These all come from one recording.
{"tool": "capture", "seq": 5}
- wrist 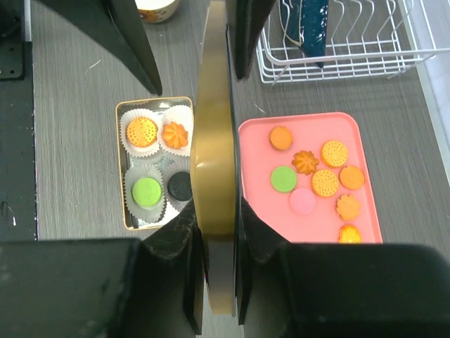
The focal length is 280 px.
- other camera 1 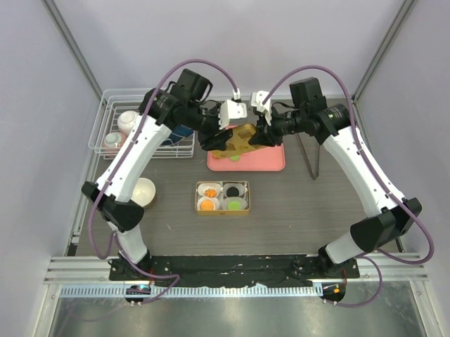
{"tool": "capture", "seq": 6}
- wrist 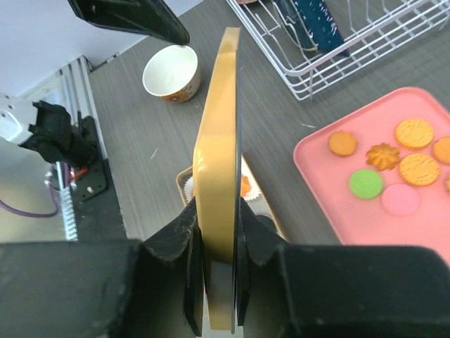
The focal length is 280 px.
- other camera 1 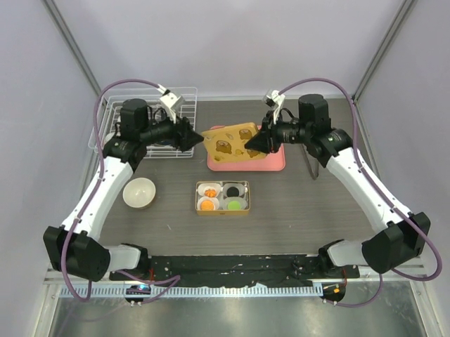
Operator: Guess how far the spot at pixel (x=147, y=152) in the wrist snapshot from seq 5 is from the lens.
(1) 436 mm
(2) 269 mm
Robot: 1
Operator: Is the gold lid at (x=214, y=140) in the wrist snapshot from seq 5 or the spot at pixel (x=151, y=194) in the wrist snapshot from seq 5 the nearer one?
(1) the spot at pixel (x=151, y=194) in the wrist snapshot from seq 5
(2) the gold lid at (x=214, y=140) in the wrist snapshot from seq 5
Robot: 2
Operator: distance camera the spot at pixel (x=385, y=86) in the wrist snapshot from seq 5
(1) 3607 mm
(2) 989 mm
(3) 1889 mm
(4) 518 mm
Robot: 4
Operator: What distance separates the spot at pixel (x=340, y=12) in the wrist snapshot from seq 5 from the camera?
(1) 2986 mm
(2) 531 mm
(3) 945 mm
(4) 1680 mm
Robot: 2
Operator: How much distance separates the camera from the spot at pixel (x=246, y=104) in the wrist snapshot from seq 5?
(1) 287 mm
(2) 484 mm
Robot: 2
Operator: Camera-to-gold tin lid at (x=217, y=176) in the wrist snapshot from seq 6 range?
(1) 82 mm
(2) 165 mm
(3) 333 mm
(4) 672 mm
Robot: 1
